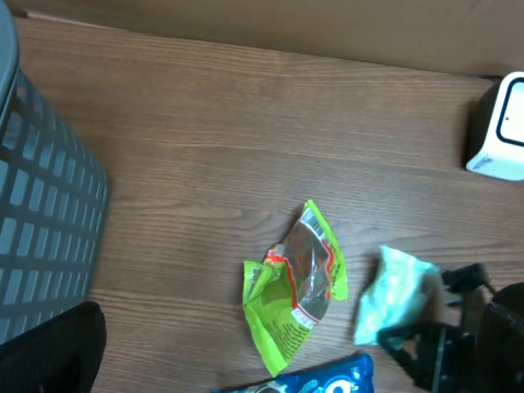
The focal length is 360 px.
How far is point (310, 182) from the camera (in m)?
0.498
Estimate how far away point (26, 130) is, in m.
0.265
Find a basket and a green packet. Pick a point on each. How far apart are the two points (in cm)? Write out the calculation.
Basket: pixel (21, 181), depth ≈ 26.8 cm
Green packet: pixel (293, 283), depth ≈ 40.8 cm
Difference across the image ≈ 23.8 cm
Depth difference = 40.8 − 26.8 = 14.0 cm
Distance = √(difference across the image² + depth difference²) = √(23.8² + 14.0²) = 27.6 cm
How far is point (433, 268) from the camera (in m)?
0.472
